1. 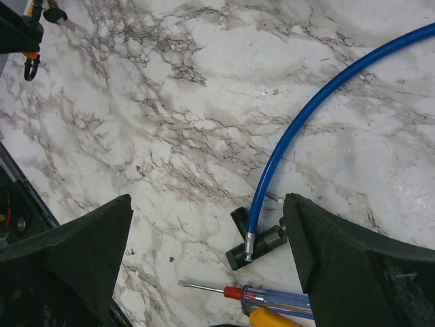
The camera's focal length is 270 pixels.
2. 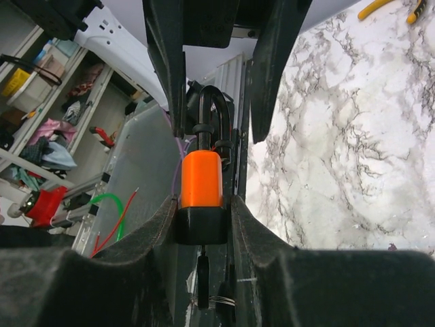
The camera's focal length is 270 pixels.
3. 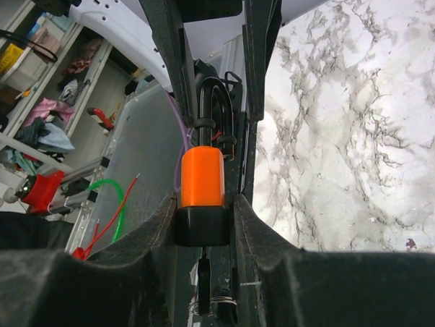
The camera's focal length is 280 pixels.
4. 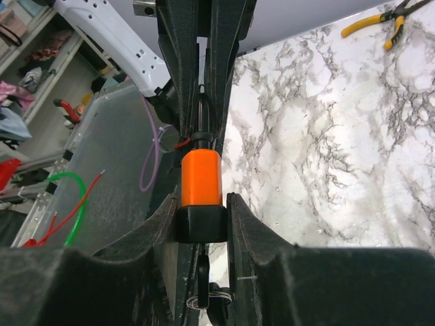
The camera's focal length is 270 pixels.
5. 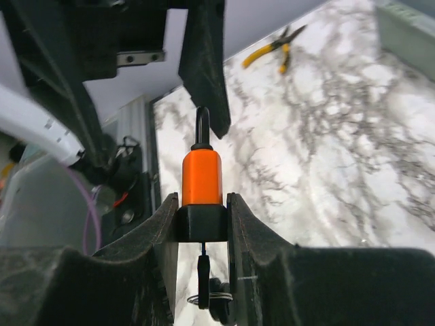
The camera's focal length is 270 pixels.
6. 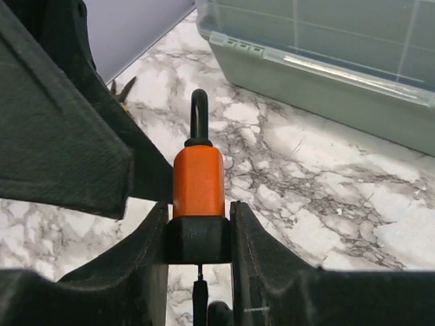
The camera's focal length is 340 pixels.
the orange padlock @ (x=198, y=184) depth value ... 5 inches
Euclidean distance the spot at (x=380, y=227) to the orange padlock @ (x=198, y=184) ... 12 inches
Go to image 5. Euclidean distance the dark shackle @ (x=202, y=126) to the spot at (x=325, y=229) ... 12 inches
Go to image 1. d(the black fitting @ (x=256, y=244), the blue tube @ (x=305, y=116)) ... 6 inches
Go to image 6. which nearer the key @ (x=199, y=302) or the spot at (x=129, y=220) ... The key @ (x=199, y=302)
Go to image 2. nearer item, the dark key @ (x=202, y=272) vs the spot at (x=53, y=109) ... The dark key @ (x=202, y=272)
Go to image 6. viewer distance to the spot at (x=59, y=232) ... 19 inches
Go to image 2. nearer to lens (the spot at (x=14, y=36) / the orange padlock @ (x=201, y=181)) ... The orange padlock @ (x=201, y=181)
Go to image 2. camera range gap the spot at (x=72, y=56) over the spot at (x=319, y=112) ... 73 inches
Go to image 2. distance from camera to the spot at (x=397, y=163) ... 14 inches
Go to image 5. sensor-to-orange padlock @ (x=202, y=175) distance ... 5 inches
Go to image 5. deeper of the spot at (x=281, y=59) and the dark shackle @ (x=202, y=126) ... The spot at (x=281, y=59)
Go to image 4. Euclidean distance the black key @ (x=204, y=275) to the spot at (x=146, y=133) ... 25 inches
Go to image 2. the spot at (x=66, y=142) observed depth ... 80 inches
